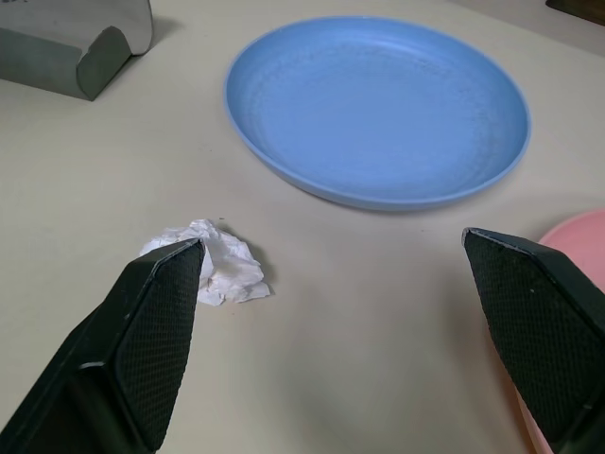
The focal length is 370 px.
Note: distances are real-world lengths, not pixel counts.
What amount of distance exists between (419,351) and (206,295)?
0.100 meters

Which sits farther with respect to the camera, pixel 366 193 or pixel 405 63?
pixel 405 63

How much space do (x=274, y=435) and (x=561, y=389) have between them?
0.106 meters

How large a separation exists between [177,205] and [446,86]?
0.219 meters

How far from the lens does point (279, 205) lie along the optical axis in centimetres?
21.5

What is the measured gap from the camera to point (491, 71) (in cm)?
27.9

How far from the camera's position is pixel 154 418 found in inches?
2.64

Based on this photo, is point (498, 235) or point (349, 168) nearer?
point (498, 235)

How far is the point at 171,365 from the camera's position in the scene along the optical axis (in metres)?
0.075

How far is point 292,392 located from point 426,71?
261 mm

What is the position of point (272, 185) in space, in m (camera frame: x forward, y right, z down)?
(0.224, -0.015, -0.024)

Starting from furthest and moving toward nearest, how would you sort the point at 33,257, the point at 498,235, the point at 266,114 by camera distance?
1. the point at 266,114
2. the point at 33,257
3. the point at 498,235

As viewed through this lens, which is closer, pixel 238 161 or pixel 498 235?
pixel 498 235

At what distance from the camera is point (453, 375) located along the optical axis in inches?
6.20

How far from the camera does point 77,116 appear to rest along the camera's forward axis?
0.249 metres

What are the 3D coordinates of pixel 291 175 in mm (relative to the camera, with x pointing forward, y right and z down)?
(205, -4, -28)

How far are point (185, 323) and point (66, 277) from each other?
130 millimetres

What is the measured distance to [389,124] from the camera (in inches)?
10.33

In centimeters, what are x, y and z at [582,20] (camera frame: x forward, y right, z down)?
(40.5, 31.2, -22.6)

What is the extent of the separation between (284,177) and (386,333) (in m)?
0.102

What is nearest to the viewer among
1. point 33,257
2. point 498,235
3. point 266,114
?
point 498,235

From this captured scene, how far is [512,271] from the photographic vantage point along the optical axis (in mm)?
79

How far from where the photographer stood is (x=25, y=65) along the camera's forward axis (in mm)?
245
